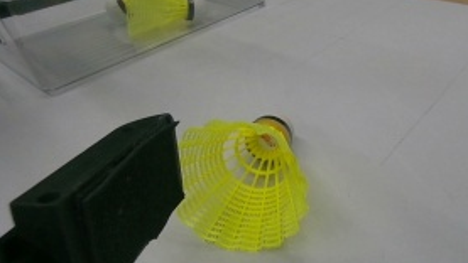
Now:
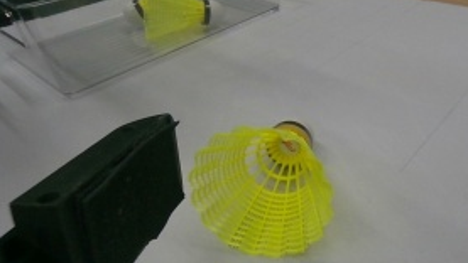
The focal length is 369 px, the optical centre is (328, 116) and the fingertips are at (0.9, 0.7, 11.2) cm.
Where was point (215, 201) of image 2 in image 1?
[191, 196]
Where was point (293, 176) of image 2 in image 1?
[272, 171]
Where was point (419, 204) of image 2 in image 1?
[399, 198]
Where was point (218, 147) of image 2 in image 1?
[194, 141]
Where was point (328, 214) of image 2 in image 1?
[304, 208]
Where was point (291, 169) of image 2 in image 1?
[270, 164]
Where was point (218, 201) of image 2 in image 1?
[195, 196]
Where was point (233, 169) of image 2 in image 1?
[210, 164]
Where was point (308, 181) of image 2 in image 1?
[286, 175]
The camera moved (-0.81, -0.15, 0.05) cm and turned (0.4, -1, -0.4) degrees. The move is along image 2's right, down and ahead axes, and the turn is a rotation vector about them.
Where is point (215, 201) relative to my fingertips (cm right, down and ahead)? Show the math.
Same point in image 1: (191, 196)
Lens distortion: small
Without the rotation = (191, 196) rotated by (-0.4, 1, 0.4) degrees = (198, 197)
Shift in x = 198 - 215 = -17 px
Pixels from centre = 198 - 328 = -130 px
Depth = (focal length * move right - pixels from centre * move ahead) / shift = (369 * (-0.81) - (-130) * 0.05) / (-17) = (-298.89 - (-6.5)) / (-17) = -292.39 / (-17) = 17.2 cm
Right of the camera = (x - centre x) * depth / focal length = (215 - 328) * 17.2 / 369 = -5.3 cm
Down from the camera = (y - centre y) * depth / focal length = (201 - 116) * 17.2 / 369 = 4.0 cm
From the fingertips = (right, down, depth) - fingertips = (-5.3, 4.0, 17.2) - (0.9, 0.7, 11.2) = (-6.2, 3.3, 6.0) cm
Would the fingertips close on that exact spot? no
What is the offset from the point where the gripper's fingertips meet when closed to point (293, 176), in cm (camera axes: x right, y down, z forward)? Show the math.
Same point in image 1: (272, 171)
Lens distortion: small
Without the rotation = (272, 171) rotated by (-0.4, 1, 0.4) degrees = (278, 173)
Shift in x = 278 - 293 = -15 px
Pixels from centre = 278 - 328 = -50 px
Depth = (focal length * move right - pixels from centre * move ahead) / shift = (369 * (-0.81) - (-50) * 0.05) / (-15) = (-298.89 - (-2.5)) / (-15) = -296.39 / (-15) = 19.8 cm
Right of the camera = (x - centre x) * depth / focal length = (293 - 328) * 19.8 / 369 = -1.9 cm
Down from the camera = (y - centre y) * depth / focal length = (176 - 116) * 19.8 / 369 = 3.2 cm
From the fingertips = (right, down, depth) - fingertips = (-1.9, 3.2, 19.8) - (0.9, 0.7, 11.2) = (-2.8, 2.5, 8.6) cm
Would the fingertips close on that exact spot? no
